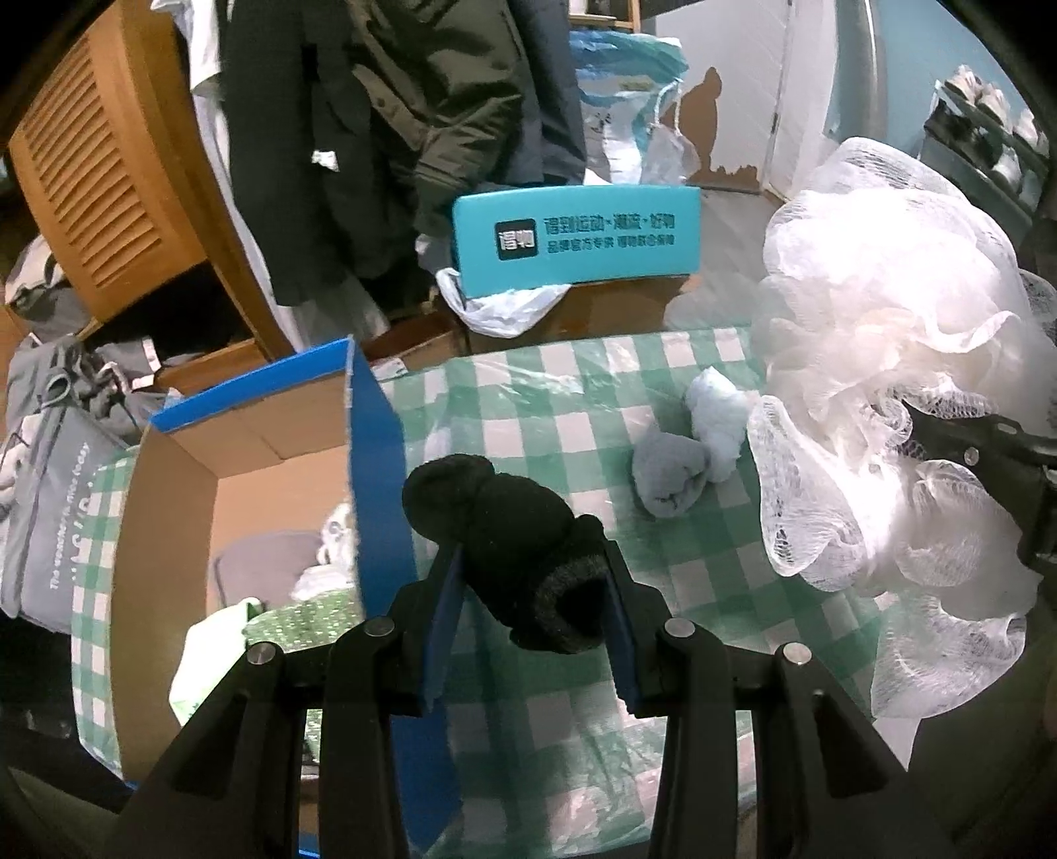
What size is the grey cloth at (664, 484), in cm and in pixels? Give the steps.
True size ~ 5.9 cm
Endpoints: (657, 516), (676, 435)
Apparent size = sqrt((676 - 657)**2 + (516 - 435)**2) = 83 px
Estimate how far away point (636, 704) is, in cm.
6.4
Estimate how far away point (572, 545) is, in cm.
10.4
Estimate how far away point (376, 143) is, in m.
0.394
